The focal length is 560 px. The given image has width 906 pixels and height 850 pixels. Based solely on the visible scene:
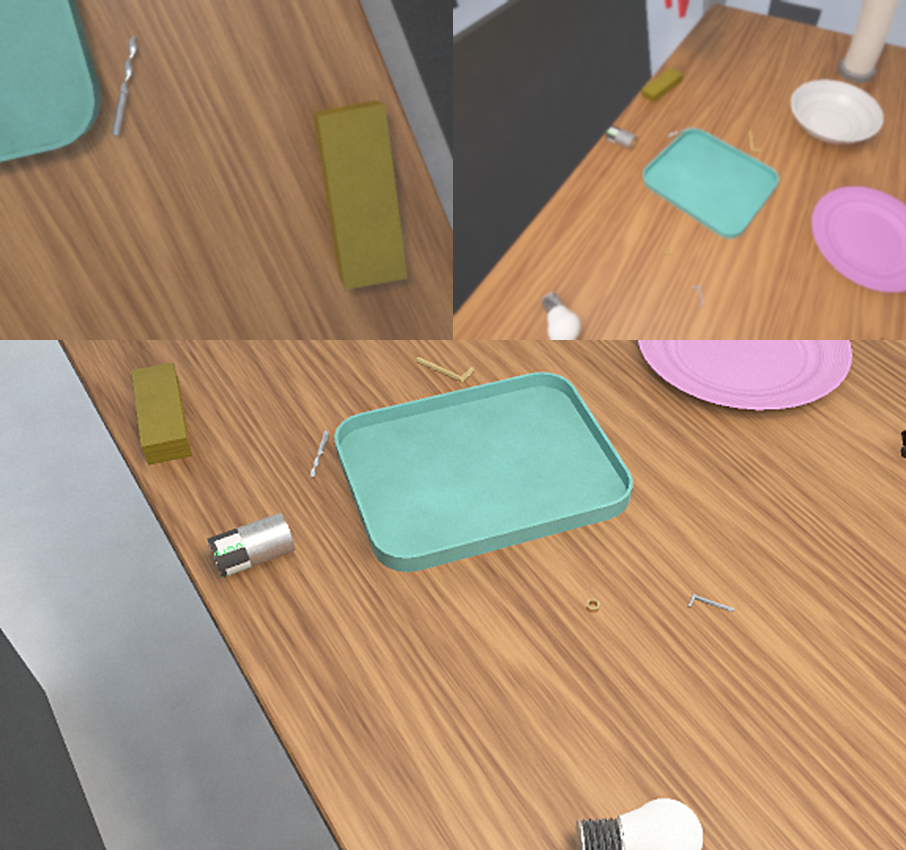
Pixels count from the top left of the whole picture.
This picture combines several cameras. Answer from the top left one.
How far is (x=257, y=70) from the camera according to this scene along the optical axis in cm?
33.7

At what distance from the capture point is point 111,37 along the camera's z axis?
0.334 metres

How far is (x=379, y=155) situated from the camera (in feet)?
1.066

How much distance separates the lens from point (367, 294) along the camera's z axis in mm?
367

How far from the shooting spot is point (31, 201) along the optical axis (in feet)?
1.166

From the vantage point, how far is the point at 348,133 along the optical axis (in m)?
0.322

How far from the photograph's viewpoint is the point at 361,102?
1.117 feet

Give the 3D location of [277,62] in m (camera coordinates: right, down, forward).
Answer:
(0.031, -0.064, 0.336)

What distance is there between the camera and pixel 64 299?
370 mm
